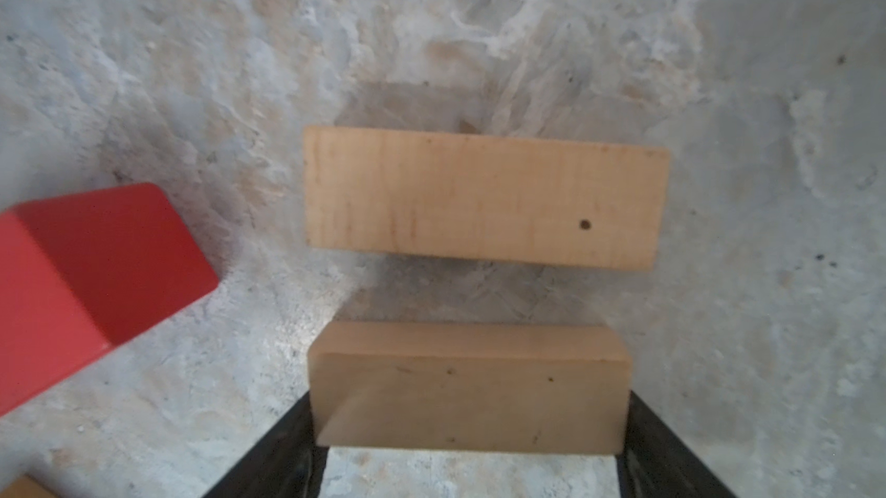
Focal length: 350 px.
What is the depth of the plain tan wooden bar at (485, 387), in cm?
7.9
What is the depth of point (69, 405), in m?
0.10
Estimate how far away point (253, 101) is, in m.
0.09
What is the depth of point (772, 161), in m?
0.08
